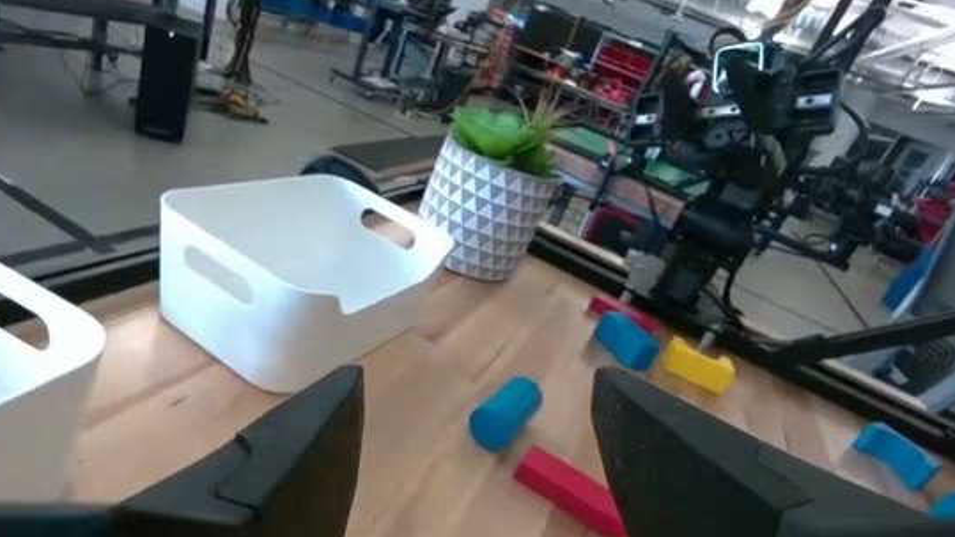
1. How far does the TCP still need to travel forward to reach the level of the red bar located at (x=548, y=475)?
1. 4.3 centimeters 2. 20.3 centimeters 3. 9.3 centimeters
2
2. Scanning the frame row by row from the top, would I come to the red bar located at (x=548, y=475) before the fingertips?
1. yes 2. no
2
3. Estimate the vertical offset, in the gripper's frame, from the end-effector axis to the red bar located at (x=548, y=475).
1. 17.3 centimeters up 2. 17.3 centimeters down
2
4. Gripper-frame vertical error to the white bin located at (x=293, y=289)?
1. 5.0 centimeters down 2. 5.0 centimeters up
1
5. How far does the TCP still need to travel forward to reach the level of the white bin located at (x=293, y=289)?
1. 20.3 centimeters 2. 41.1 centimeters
1
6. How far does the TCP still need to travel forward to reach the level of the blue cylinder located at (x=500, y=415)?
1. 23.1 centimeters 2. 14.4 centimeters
1
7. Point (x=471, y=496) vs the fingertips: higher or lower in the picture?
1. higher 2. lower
2
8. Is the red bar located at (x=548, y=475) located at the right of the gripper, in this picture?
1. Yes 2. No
1
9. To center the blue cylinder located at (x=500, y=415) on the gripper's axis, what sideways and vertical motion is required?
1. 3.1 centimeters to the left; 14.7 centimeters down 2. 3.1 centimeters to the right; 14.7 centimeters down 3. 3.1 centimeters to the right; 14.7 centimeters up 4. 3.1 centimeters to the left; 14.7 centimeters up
2
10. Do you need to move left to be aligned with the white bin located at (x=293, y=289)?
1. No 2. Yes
2
